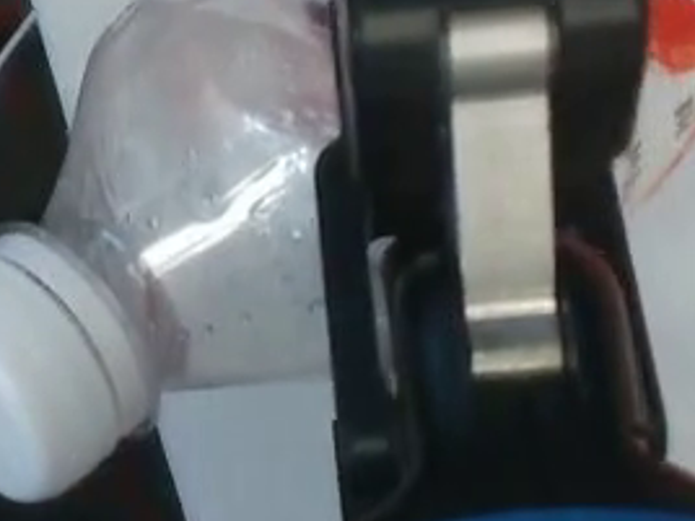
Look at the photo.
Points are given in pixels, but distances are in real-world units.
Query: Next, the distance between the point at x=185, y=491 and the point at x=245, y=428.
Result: About 0.045 meters apart.
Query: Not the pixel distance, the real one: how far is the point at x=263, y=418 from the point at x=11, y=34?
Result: 0.918 meters or so.
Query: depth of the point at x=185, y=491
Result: It's 0.629 meters away.
